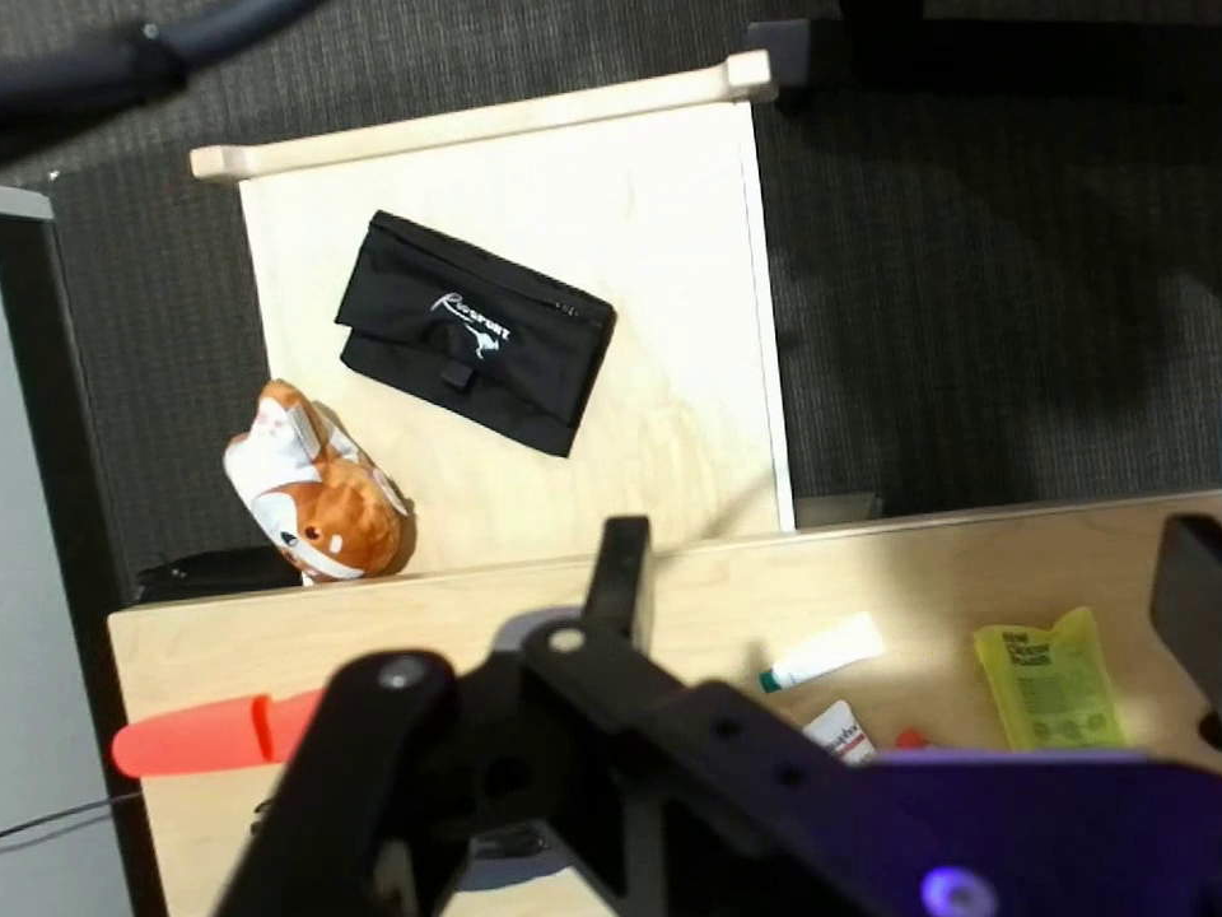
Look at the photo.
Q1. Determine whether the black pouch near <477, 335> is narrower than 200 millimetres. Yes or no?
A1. Yes

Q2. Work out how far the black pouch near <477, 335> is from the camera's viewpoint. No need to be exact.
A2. ~58 centimetres

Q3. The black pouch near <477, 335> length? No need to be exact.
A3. ~17 centimetres

